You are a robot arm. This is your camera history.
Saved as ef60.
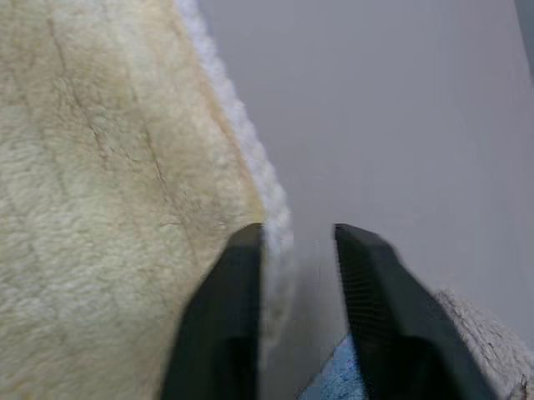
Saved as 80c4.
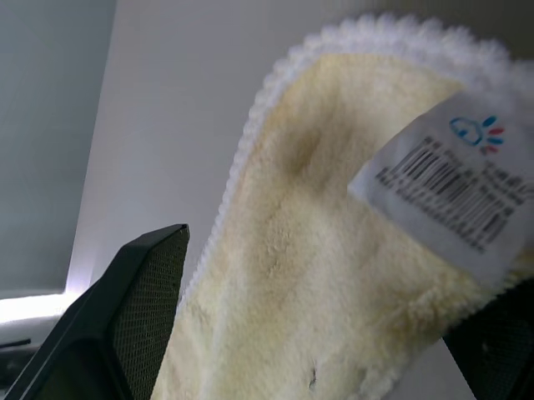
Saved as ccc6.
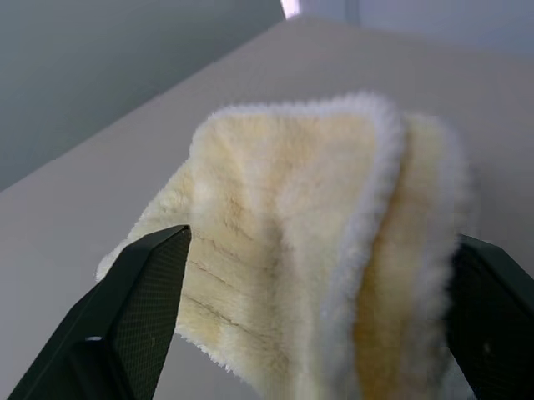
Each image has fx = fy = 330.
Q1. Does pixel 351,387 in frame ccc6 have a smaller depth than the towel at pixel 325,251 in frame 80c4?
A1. Yes.

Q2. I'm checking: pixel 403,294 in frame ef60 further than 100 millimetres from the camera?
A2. No.

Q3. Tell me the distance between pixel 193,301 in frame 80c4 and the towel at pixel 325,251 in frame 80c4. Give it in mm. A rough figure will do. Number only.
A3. 104

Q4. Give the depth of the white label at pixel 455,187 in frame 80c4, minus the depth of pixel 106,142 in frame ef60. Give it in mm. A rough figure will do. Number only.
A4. -28

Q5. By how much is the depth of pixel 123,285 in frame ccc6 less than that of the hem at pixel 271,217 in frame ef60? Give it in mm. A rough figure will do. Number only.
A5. 35

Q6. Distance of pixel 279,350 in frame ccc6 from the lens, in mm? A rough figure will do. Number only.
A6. 102

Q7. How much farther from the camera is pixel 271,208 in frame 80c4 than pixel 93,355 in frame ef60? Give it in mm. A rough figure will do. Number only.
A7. 44

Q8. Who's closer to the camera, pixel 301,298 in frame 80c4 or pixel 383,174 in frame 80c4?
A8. pixel 383,174 in frame 80c4

